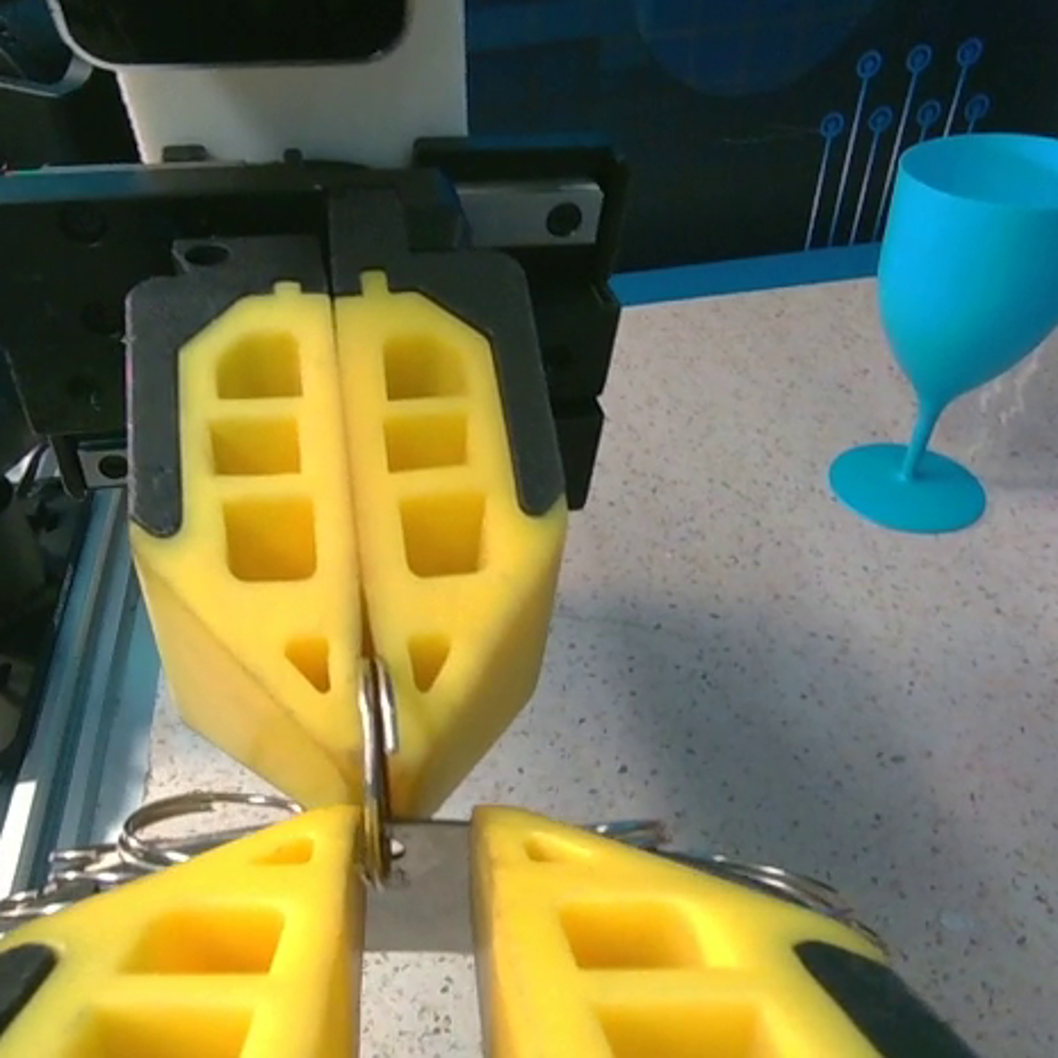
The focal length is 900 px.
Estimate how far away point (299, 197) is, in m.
0.12
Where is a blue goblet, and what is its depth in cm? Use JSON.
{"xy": [1002, 220], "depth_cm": 33.4}
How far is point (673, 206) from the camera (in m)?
0.69
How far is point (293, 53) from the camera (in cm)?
11.6
